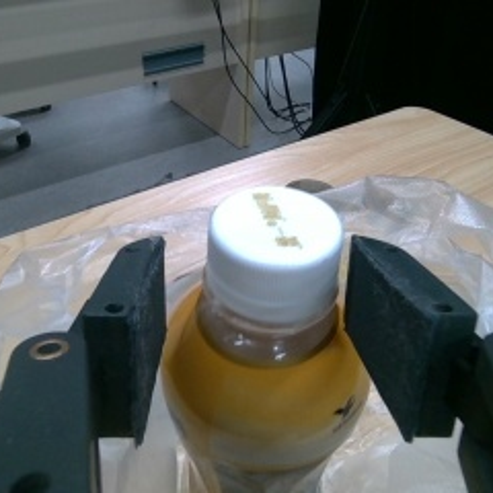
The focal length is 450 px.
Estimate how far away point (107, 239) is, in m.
0.23
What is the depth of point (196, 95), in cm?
183.6
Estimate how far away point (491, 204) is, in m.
0.39
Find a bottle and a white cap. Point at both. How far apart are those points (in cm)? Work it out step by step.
Bottle: at (266, 381), depth ≈ 8.6 cm
White cap: at (274, 249), depth ≈ 7.6 cm
Gap across the image ≈ 2.5 cm
Depth gap = 8.6 − 7.6 = 1.0 cm
Total distance = √(gap across the image² + depth gap²) = √(2.5² + 1.0²) = 2.7 cm
